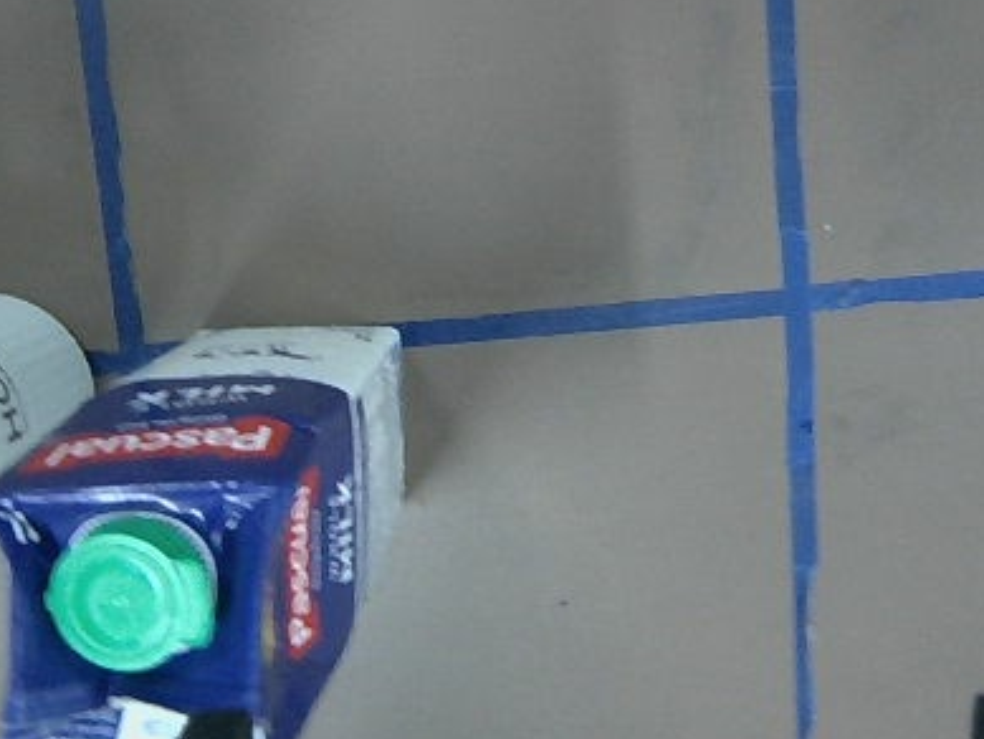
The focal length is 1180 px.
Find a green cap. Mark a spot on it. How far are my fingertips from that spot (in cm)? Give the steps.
Where the fingertips would meet: at (605, 727), depth: about 16.0 cm
Green cap: at (135, 583), depth: about 24.1 cm
Ahead = object depth - fingertip depth = 24.1 - 16.0 = 8.1 cm
Right of the fingertips: about -9.0 cm
Down from the fingertips: about 0.0 cm
Straight-line distance = sqrt(ahead^2 + right^2 + down^2) = sqrt(8.1^2 + (-9.0)^2 + 0.0^2) = 12.1 cm
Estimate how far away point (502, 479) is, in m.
0.44
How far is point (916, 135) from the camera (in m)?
0.42
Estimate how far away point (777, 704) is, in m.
0.46
